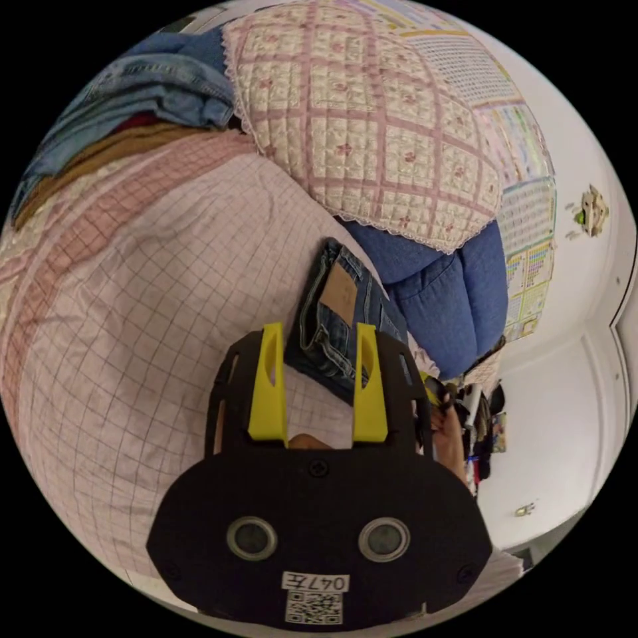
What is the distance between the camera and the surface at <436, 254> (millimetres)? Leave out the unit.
785
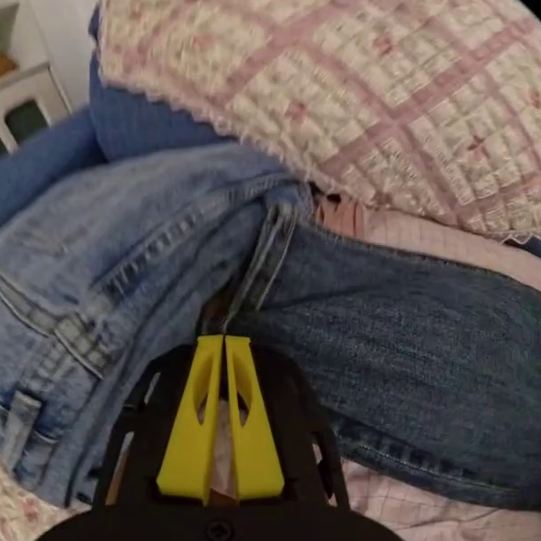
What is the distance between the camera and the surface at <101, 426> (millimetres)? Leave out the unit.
187
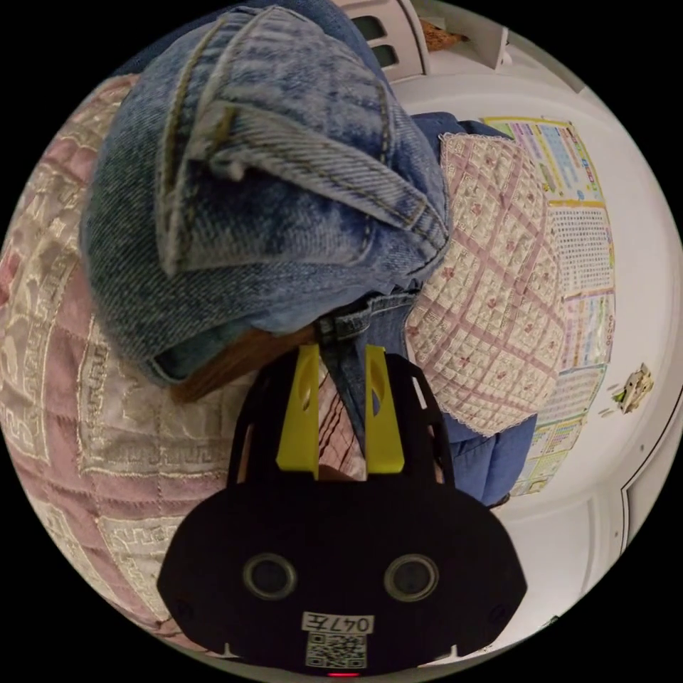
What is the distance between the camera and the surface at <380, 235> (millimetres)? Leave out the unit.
93
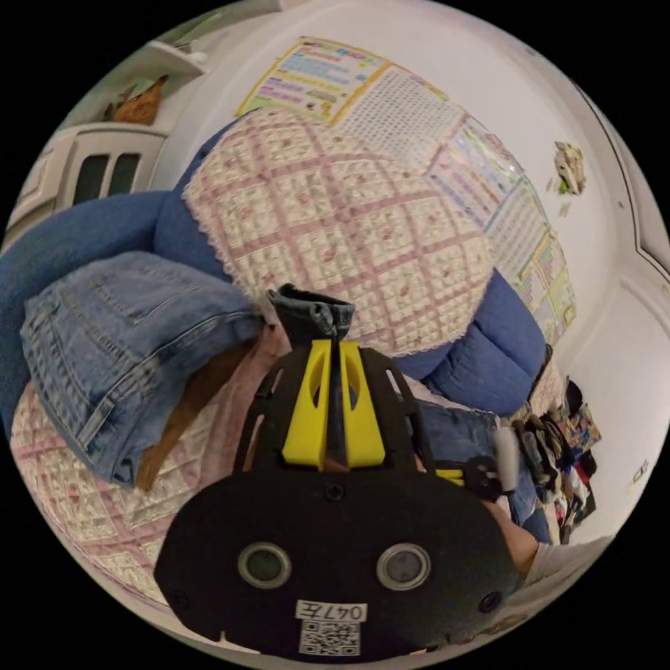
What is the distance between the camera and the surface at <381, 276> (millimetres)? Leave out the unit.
727
